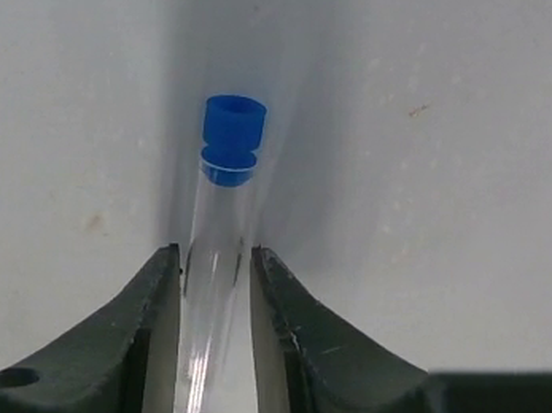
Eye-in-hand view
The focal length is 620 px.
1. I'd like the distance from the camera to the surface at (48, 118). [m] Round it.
Estimated at 0.14 metres.
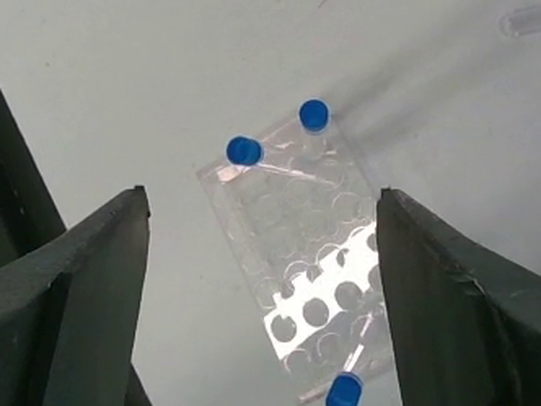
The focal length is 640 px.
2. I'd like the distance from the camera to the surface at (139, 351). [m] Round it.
Estimated at 0.40 metres.
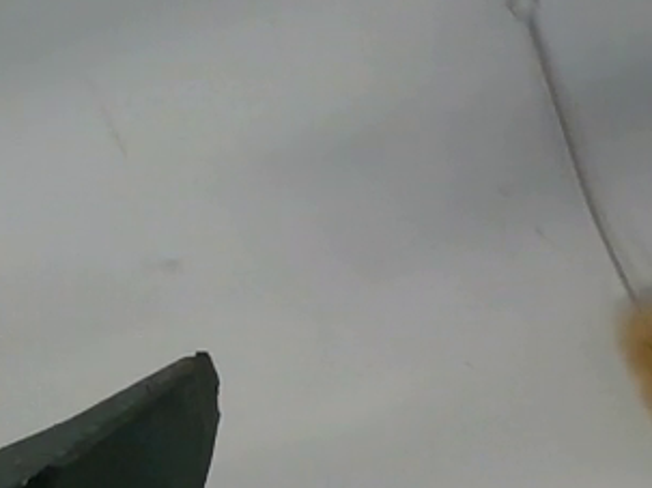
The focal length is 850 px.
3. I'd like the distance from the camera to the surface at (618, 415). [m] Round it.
Estimated at 0.30 metres.
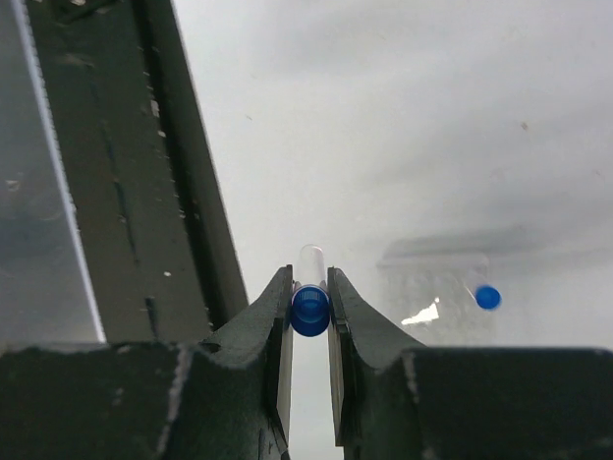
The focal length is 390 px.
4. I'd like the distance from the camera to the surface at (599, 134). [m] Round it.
Estimated at 0.26 metres.
